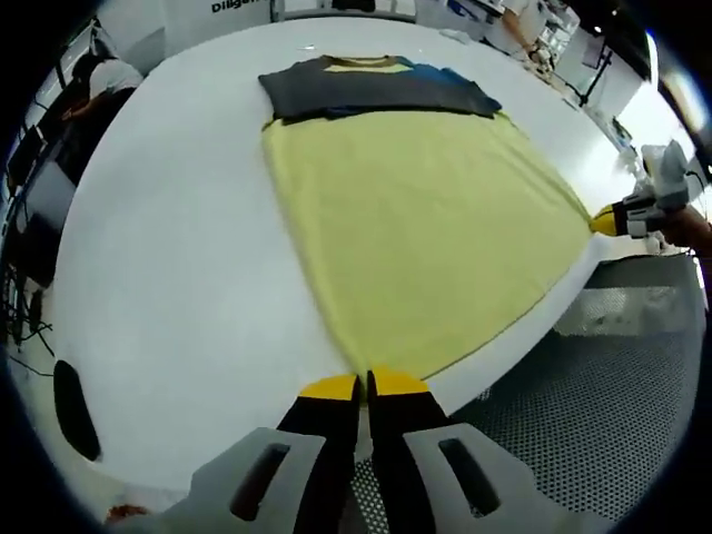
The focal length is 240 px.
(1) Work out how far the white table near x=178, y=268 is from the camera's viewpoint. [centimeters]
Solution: 13.1
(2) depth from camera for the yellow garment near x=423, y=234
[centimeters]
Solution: 16.3
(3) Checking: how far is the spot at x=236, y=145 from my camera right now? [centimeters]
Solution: 17.9
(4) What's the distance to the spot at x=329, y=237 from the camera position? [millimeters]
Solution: 153
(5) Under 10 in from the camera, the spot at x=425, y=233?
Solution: yes
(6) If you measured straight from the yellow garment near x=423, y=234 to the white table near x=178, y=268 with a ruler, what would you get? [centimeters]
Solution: 17.8
